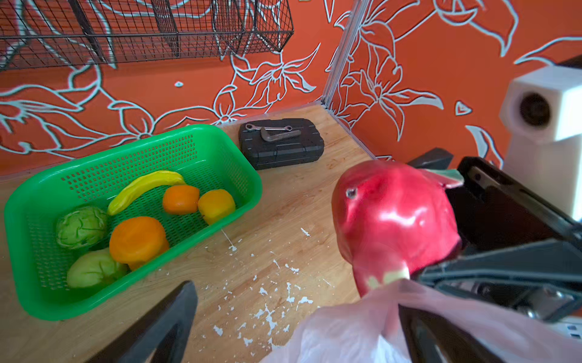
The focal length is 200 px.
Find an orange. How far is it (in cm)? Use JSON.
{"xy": [180, 195], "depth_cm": 42.5}
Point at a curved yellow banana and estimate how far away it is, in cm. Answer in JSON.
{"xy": [158, 178], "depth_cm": 47.6}
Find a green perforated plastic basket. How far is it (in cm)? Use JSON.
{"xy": [197, 152], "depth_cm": 54.5}
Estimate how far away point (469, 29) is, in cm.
49.1
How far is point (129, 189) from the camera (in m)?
0.446
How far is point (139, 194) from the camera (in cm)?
46.3
